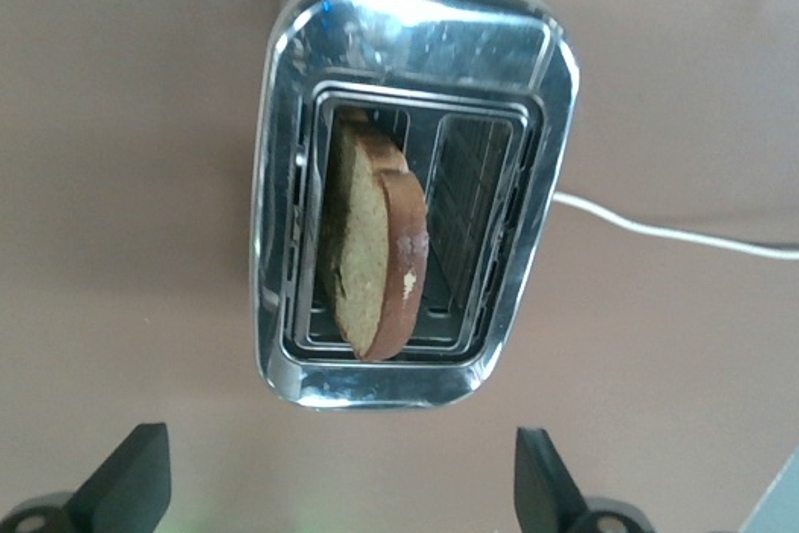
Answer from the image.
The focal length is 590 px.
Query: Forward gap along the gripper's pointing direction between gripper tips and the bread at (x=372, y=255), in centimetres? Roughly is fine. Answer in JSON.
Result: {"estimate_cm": 11}
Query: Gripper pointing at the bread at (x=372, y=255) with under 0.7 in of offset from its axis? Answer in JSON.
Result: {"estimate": false}
